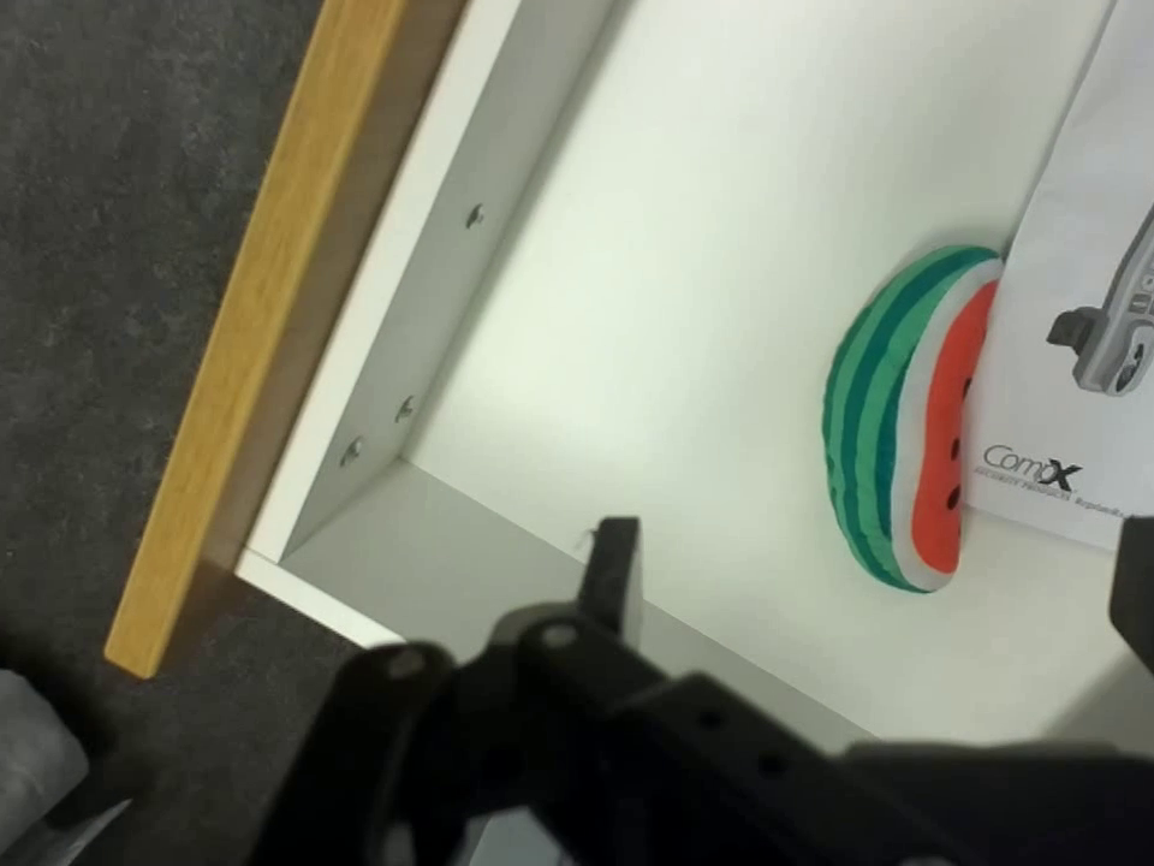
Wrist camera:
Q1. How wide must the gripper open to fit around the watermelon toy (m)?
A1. 0.047 meters

